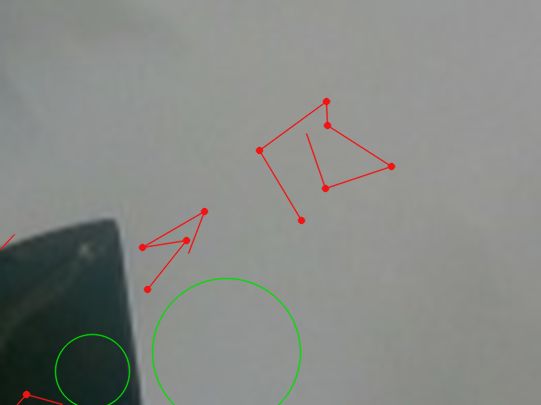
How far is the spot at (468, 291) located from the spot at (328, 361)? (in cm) Estimated: 3.8 centimetres.
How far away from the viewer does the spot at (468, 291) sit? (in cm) It's 21.9 centimetres away.
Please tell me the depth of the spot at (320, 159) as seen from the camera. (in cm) Approximately 25.4 centimetres.
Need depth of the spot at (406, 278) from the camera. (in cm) Looks like 22.5 centimetres.
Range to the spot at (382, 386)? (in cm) 21.0 centimetres from the camera.
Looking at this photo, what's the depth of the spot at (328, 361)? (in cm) It's about 21.7 centimetres away.
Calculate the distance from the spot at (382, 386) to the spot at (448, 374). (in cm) I'd say 1.6 centimetres.
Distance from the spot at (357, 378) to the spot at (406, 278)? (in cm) Straight line: 2.9 centimetres.
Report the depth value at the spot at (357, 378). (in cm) It's about 21.3 centimetres away.
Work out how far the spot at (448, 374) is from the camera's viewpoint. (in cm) The spot at (448, 374) sits about 20.7 centimetres away.
